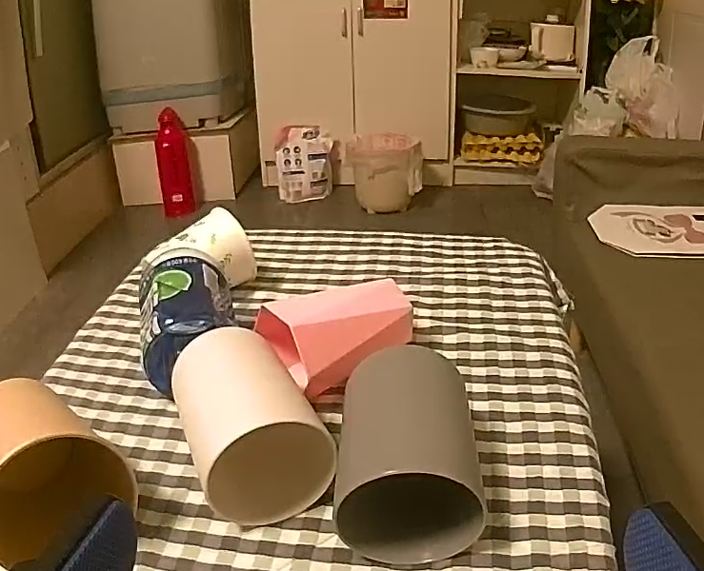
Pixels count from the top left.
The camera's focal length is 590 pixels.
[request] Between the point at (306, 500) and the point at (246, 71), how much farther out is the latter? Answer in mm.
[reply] 1795 millimetres.
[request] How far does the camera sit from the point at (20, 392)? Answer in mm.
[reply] 280 millimetres.
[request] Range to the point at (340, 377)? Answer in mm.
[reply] 372 millimetres.
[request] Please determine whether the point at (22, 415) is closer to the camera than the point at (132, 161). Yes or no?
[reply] Yes.
